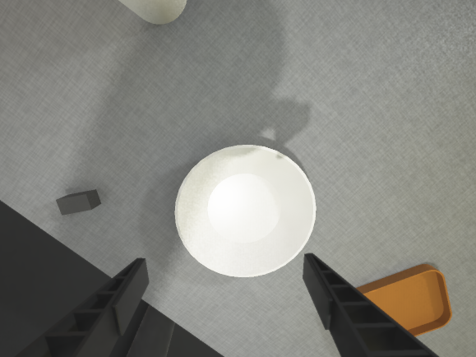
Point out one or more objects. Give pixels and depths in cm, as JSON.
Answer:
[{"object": "block", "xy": [78, 201], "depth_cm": 24.1}, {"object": "tray", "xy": [412, 297], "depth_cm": 31.2}, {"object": "plate", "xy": [245, 210], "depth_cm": 27.0}]

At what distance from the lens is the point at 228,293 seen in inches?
11.78

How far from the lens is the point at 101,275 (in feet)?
2.117

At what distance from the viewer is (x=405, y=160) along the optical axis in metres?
0.271

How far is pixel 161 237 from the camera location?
0.276m

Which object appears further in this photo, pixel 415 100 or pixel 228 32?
pixel 415 100

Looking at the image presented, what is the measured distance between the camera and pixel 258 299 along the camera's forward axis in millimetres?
304

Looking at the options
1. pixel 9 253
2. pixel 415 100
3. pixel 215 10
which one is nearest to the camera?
pixel 215 10

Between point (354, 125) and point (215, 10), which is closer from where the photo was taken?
point (215, 10)

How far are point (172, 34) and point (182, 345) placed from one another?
0.793 metres

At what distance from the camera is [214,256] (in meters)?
0.268

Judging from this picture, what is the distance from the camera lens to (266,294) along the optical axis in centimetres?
30.3

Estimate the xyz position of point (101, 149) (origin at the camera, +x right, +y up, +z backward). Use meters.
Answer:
(-0.154, 0.032, -0.250)

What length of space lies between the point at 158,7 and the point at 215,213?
205 millimetres

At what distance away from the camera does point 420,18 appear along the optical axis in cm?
23.8

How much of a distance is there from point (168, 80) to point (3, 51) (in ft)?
0.540

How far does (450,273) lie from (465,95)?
23.0cm

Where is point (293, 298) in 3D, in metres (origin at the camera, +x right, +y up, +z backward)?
(0.075, -0.167, -0.306)
